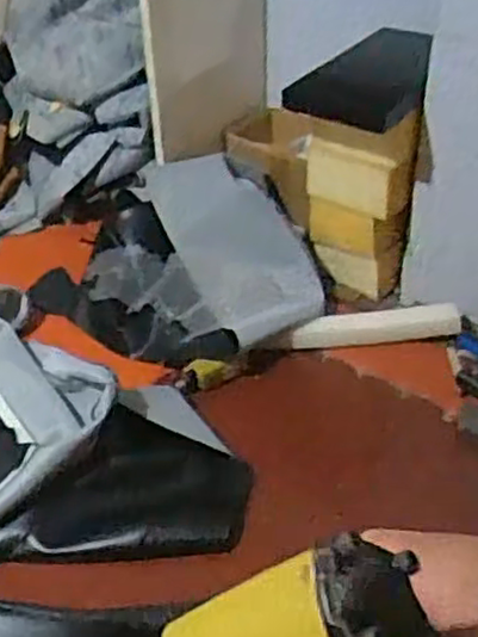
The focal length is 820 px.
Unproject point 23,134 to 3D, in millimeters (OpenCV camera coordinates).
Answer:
(-414, -352, 1571)

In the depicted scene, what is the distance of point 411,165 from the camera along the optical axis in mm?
1250

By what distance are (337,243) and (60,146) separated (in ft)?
1.847

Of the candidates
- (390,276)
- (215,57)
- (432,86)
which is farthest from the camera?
(215,57)

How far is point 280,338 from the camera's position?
48.67 inches

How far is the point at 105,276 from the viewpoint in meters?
1.314

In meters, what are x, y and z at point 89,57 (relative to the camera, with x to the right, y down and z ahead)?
(-0.270, -0.468, 1.491)

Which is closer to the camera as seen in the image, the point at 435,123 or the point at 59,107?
the point at 435,123

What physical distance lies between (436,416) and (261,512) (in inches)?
11.92

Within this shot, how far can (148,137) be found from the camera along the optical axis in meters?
1.482

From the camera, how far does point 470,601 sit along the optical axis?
312mm

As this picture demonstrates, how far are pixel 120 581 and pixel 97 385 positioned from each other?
10.02 inches

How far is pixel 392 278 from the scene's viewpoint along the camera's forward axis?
134.4 cm

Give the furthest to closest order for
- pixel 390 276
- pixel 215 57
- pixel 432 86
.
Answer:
pixel 215 57, pixel 390 276, pixel 432 86

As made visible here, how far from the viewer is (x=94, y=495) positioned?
0.996 meters

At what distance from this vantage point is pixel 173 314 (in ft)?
4.137

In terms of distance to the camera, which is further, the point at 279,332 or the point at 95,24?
the point at 95,24

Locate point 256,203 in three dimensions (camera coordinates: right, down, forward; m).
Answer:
(0.029, -0.190, 1.375)

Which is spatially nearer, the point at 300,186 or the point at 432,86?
the point at 432,86

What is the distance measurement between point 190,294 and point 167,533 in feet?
1.436

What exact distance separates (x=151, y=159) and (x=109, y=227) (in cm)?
17.6

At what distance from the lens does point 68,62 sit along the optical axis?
61.79 inches

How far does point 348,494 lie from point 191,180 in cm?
60.4
